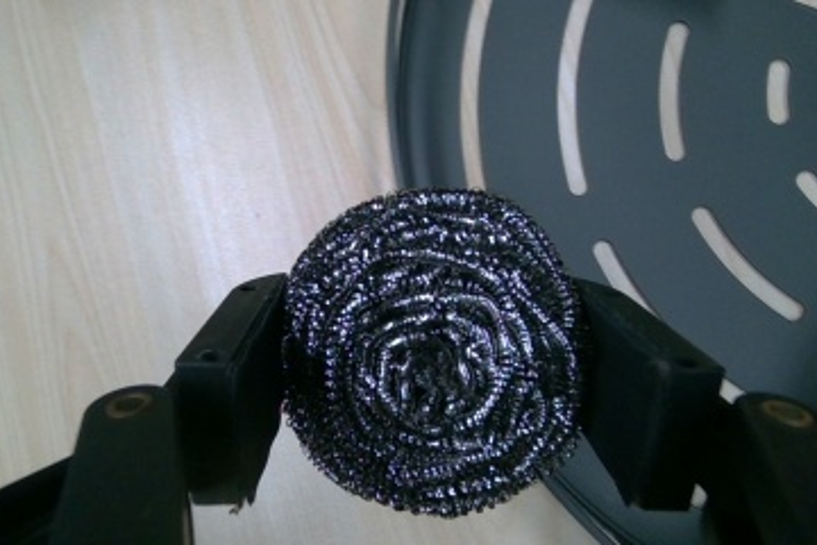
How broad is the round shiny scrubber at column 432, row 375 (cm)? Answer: Roughly 4.3 centimeters
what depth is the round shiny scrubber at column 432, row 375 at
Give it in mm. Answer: Roughly 68 millimeters
